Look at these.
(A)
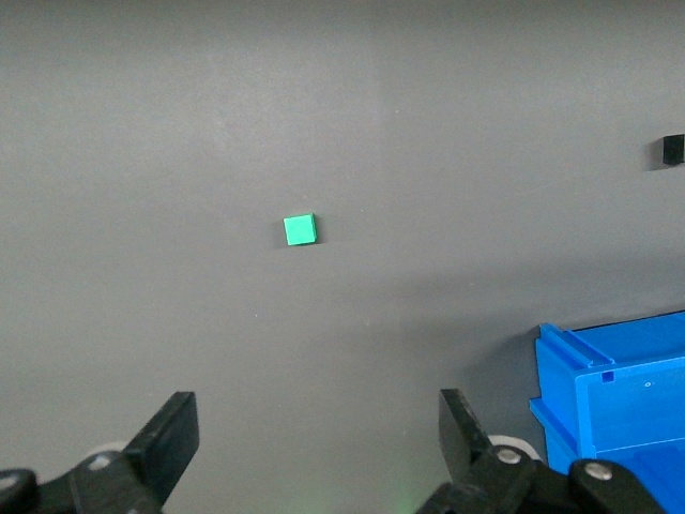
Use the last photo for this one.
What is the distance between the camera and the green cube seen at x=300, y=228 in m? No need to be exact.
0.54
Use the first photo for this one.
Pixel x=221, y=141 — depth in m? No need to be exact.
0.55
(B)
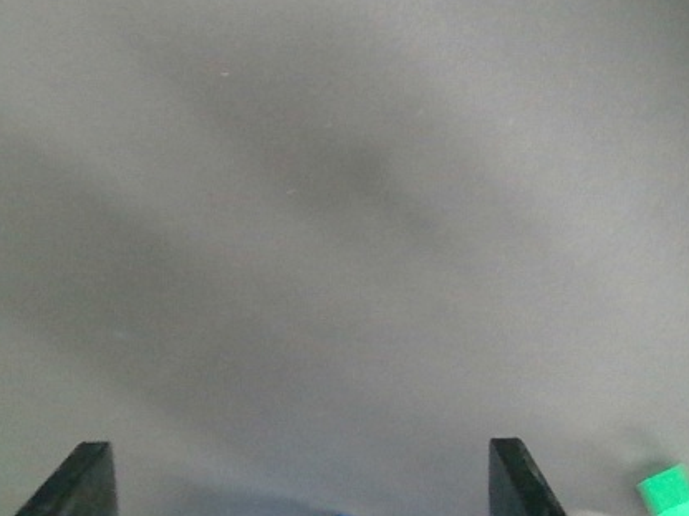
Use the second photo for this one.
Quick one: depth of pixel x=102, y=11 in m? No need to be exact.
0.33
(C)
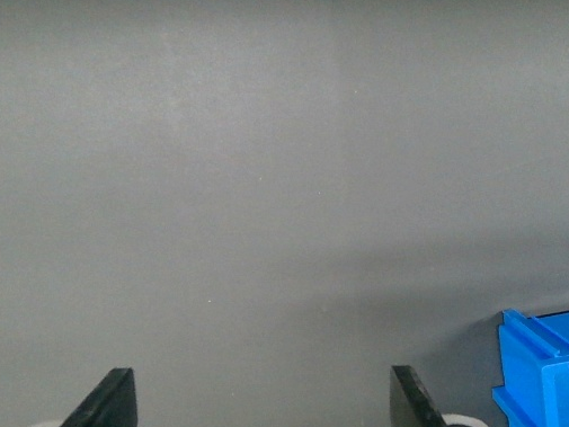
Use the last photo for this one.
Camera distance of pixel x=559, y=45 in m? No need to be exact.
0.54
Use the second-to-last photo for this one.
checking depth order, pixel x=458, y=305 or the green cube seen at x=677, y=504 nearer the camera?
pixel x=458, y=305
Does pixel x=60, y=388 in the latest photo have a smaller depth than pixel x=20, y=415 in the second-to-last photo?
Nope.
